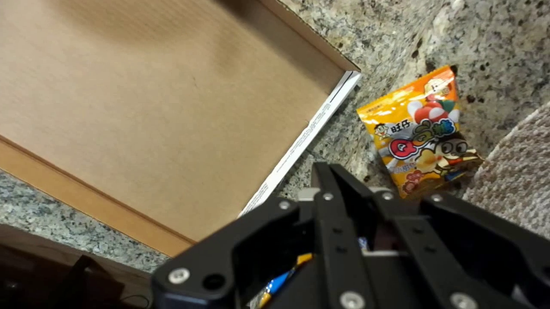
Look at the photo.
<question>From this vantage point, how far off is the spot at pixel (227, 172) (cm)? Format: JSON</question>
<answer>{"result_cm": 42.2}</answer>
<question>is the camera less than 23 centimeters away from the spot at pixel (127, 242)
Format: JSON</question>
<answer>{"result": false}</answer>
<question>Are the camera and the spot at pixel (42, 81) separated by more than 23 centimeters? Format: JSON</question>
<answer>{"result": true}</answer>
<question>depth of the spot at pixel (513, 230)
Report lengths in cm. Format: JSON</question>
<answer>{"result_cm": 10.5}</answer>
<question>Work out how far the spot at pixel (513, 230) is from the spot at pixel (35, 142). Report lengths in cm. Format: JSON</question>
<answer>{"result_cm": 47.0}</answer>
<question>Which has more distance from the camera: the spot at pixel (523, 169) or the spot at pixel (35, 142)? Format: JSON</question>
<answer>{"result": "spot at pixel (35, 142)"}</answer>
